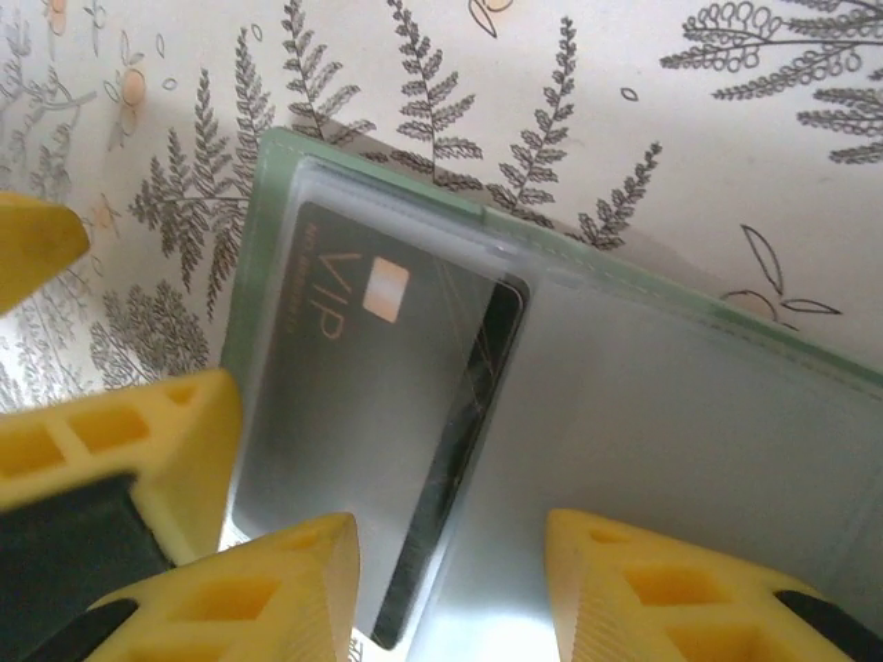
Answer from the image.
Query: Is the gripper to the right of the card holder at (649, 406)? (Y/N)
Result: N.
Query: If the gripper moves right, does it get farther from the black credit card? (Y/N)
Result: Y.
